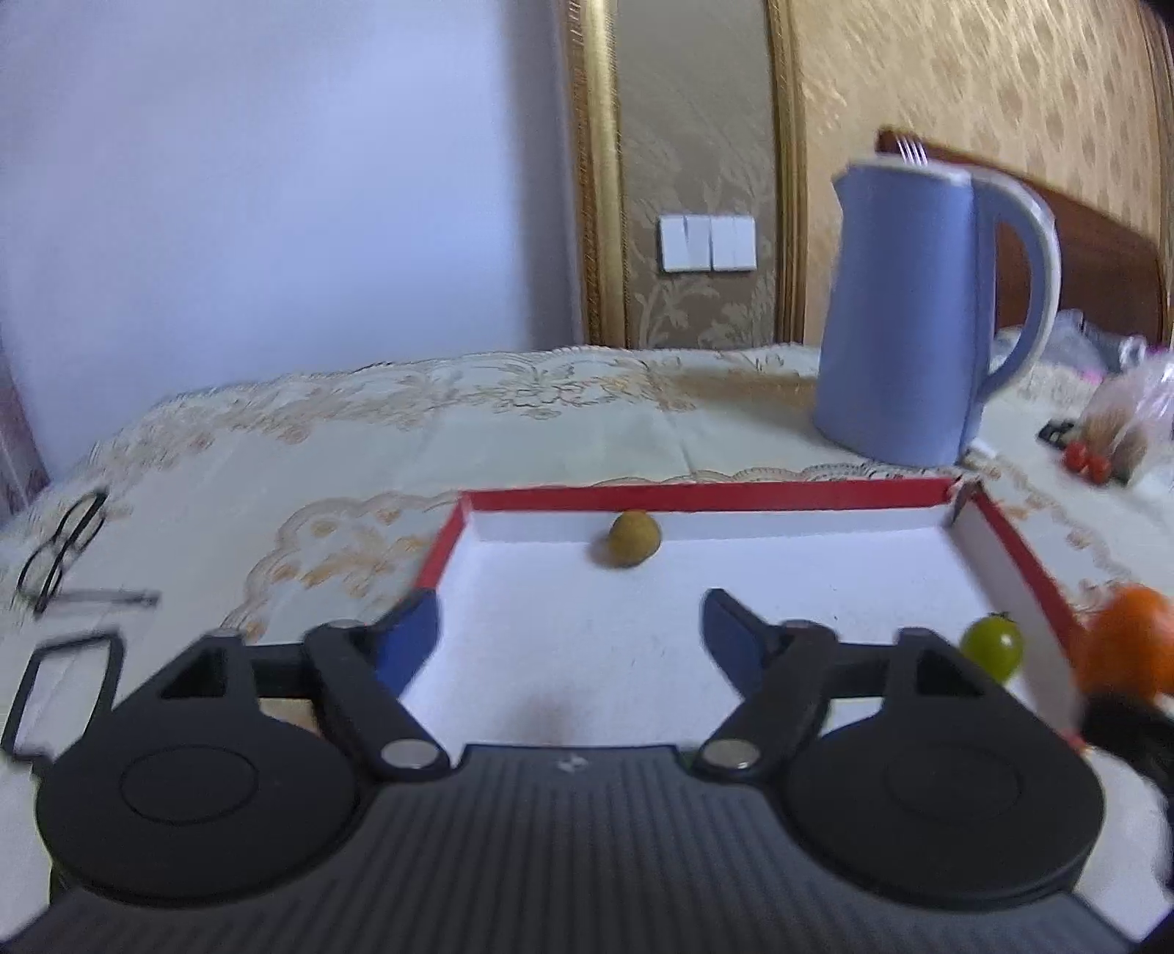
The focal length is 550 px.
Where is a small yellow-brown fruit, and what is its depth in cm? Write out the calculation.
Location: (633, 538)
Opposite edges: (634, 510), (634, 566)
Span in pixels = 566 - 510 = 56 px
True span ≈ 3.0 cm
Distance from the camera = focal length × true span / span in pixels = 550 × 3.0 / 56 = 29.5 cm
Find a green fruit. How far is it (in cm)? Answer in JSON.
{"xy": [992, 643], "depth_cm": 18.0}
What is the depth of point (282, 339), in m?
0.849
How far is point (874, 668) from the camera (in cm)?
8.3
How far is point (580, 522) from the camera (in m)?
0.311
